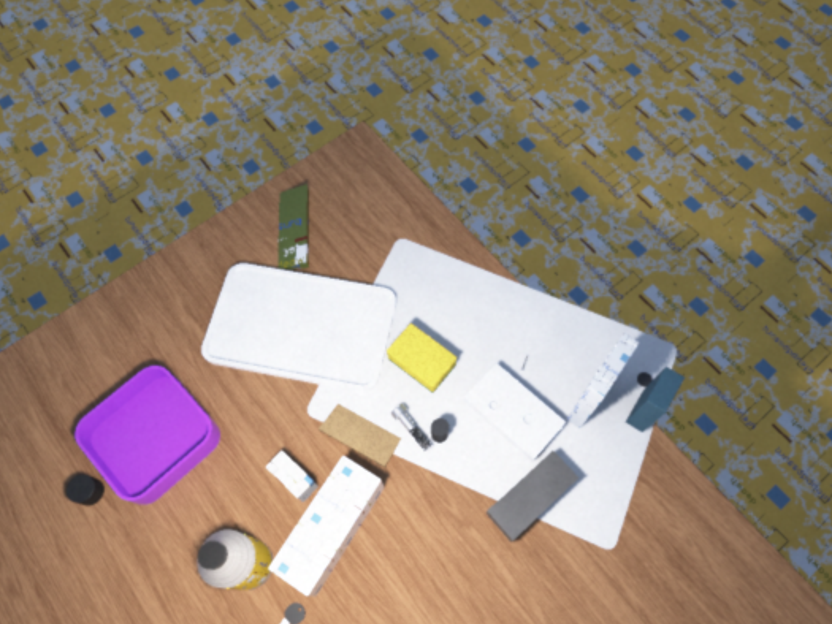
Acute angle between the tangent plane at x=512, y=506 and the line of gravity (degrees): 90
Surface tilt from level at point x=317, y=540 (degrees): 0
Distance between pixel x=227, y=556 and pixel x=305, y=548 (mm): 120
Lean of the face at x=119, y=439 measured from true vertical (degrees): 90
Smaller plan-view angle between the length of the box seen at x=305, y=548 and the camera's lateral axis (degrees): 58
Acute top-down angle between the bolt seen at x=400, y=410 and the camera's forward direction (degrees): 35
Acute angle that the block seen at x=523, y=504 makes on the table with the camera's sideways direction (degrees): 40
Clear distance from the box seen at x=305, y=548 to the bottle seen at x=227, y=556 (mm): 9
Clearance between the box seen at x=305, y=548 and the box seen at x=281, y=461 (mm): 20
